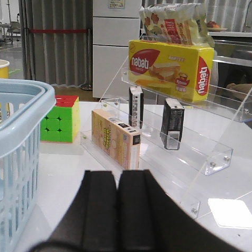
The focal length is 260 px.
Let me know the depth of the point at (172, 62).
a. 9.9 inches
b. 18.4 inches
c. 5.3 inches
b.

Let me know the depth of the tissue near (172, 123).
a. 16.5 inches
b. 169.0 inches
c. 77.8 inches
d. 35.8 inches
a.

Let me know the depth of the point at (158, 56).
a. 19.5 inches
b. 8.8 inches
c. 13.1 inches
a.

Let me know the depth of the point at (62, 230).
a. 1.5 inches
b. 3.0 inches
b.

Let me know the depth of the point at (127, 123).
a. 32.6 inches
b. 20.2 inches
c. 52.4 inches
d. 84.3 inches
b.

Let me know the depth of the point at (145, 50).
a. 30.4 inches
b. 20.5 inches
b.

